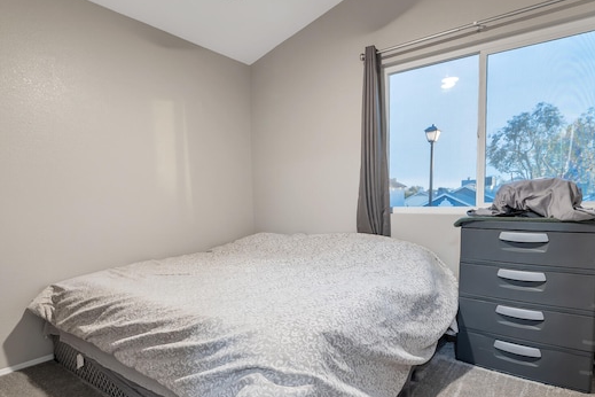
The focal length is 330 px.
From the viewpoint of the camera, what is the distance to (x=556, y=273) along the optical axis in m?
1.82

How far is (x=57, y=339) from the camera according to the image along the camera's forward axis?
202 centimetres

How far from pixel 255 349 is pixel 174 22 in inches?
102

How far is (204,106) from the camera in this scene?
9.87 feet

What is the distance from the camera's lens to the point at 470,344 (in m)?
2.06

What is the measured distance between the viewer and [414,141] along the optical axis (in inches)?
110

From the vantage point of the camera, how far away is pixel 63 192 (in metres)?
2.08

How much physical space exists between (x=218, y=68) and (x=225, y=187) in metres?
1.15

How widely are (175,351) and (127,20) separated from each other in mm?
2421

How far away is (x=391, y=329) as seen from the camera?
149 centimetres

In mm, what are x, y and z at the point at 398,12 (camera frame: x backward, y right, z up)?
(-2657, 786, 1471)

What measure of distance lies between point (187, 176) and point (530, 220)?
244 cm

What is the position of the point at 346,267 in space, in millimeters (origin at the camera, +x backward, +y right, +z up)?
(-2090, 297, -427)

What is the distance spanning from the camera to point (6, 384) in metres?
1.76

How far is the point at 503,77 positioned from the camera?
2.41 metres

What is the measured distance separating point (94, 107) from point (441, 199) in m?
2.67

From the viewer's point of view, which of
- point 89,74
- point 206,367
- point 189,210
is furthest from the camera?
point 189,210

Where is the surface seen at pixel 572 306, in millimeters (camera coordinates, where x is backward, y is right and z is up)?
(-1786, 1378, -544)

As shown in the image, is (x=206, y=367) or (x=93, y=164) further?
(x=93, y=164)

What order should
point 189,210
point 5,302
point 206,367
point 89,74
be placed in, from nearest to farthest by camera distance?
point 206,367, point 5,302, point 89,74, point 189,210

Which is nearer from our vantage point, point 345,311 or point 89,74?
point 345,311

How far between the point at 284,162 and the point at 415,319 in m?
2.00
